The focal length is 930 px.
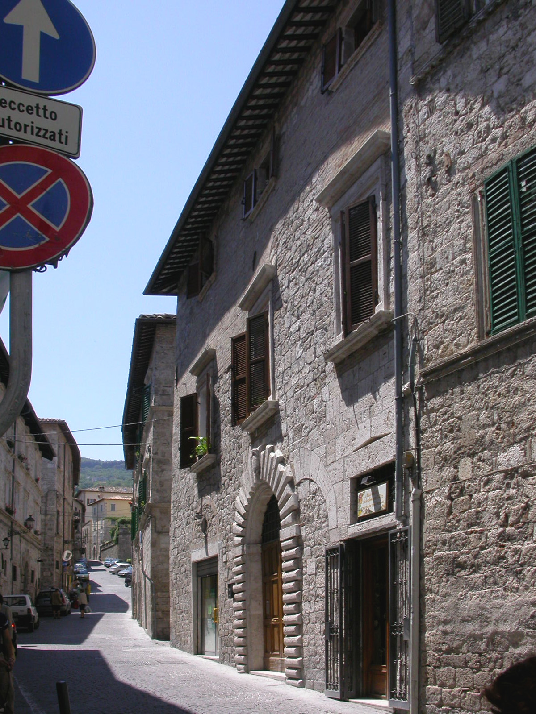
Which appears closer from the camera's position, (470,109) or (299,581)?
(470,109)

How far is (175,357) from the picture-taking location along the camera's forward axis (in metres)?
21.7

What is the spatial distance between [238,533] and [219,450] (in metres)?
2.28

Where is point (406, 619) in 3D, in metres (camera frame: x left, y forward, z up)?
(-1.28, 8.55, -2.42)

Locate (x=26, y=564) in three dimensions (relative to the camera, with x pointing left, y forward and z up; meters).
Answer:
(10.61, 40.72, -9.13)

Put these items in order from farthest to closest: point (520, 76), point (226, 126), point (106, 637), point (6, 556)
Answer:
point (6, 556)
point (106, 637)
point (226, 126)
point (520, 76)

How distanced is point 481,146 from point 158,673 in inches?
363

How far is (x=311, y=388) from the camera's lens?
1197cm

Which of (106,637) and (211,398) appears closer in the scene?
(211,398)

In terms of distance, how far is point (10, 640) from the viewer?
8.48 meters

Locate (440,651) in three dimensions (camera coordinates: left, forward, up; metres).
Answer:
(-1.51, 8.11, -2.58)

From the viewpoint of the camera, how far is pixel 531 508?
7090mm

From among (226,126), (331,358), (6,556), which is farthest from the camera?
(6,556)

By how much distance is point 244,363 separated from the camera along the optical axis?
1498 cm

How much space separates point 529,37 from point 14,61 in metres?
5.17

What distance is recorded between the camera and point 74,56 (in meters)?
4.07

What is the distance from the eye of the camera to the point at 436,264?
8.76m

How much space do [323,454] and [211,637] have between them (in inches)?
286

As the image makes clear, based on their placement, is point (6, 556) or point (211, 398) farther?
point (6, 556)

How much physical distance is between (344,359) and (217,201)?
7.82 m

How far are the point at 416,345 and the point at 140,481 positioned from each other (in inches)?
910

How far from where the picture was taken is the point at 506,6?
803 centimetres

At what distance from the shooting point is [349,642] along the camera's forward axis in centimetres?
1007
